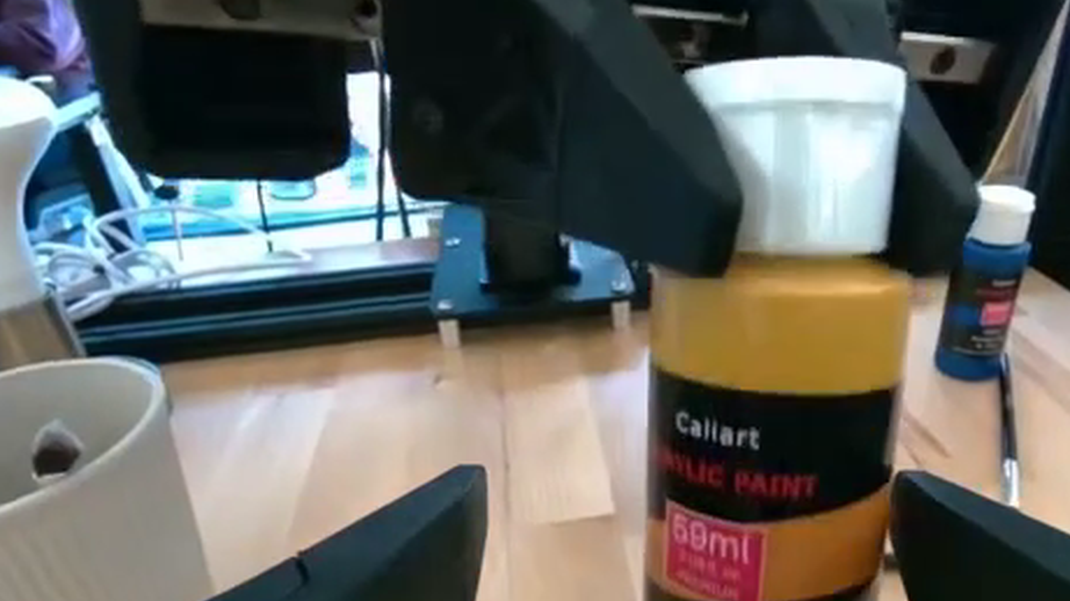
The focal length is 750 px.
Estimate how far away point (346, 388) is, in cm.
42.6
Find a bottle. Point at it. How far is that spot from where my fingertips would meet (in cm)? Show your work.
Where the fingertips would meet: pixel (687, 500), depth ≈ 11.0 cm
Bottle: pixel (778, 337), depth ≈ 9.0 cm
Ahead = object depth - fingertip depth = 9.0 - 11.0 = -2.0 cm
Right of the fingertips ≈ 0.9 cm
Down from the fingertips ≈ -2.3 cm
Straight-line distance = √(ahead² + right² + down²) = √((-2.0)² + 0.9² + (-2.3)²) = 3.2 cm
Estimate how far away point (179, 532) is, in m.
0.23
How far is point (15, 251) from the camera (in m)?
0.35
